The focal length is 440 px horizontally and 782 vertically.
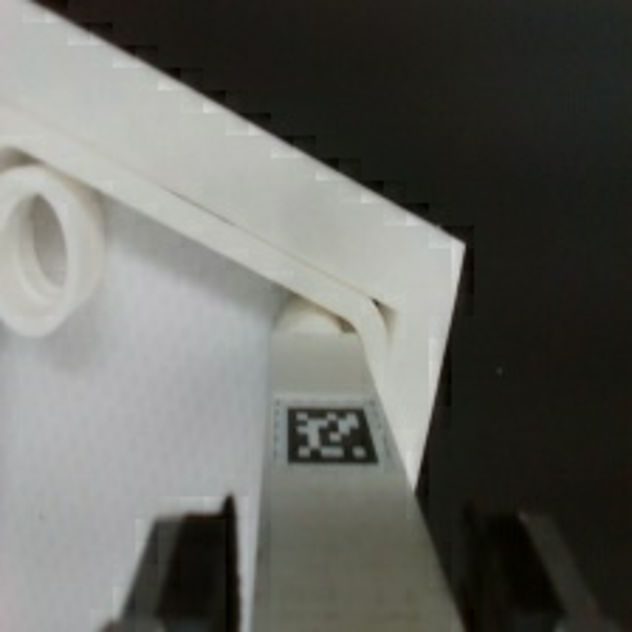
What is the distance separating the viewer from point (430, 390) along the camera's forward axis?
17.4 centimetres

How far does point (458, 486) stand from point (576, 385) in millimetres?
61

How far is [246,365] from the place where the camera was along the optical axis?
19.2 centimetres

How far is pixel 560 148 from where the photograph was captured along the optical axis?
19.4 cm

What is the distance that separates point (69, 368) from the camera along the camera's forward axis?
0.607 ft

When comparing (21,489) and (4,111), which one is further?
(21,489)

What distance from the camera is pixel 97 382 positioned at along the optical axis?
18.7cm

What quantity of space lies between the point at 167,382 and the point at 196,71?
0.240ft

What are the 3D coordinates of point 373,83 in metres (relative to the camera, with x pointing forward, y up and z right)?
(0.184, 0.053, 0.022)

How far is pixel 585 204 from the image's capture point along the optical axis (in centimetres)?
19.9

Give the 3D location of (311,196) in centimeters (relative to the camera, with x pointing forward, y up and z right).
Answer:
(16.1, 2.3, -0.3)

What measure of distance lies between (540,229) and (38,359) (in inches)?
8.50

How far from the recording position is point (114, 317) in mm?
184

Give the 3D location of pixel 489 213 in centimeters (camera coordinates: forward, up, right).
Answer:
(19.5, 2.4, 7.4)

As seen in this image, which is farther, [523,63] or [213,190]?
[523,63]

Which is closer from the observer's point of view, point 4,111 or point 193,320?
point 4,111

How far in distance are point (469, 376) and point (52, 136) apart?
17.5 cm

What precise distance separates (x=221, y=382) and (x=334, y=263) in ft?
0.201

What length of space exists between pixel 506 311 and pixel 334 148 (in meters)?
0.088

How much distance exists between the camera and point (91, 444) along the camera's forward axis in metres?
0.190

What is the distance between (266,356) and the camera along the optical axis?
0.193 metres
